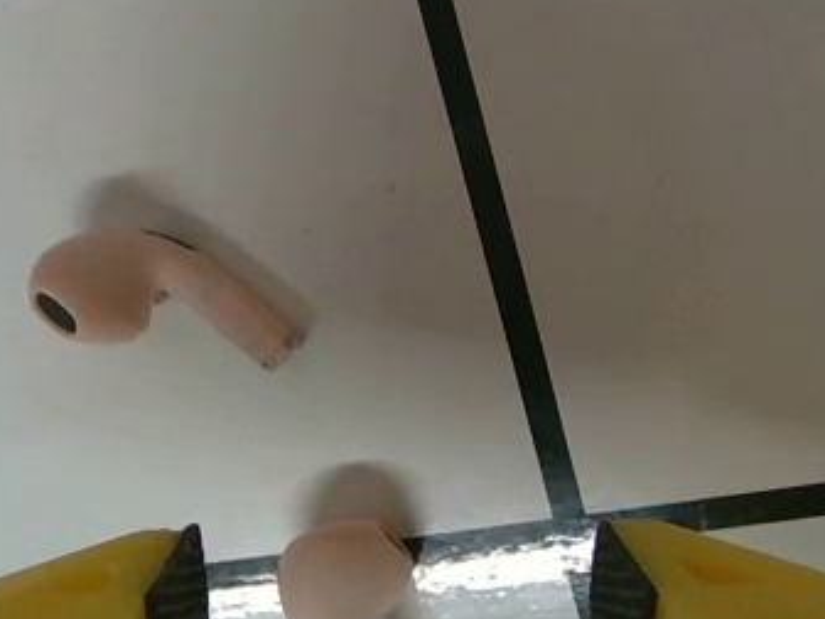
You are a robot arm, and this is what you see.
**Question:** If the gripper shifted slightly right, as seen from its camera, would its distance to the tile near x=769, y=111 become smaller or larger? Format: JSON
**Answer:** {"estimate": "smaller"}

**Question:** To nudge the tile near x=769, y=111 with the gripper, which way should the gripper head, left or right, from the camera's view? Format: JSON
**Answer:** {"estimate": "right"}

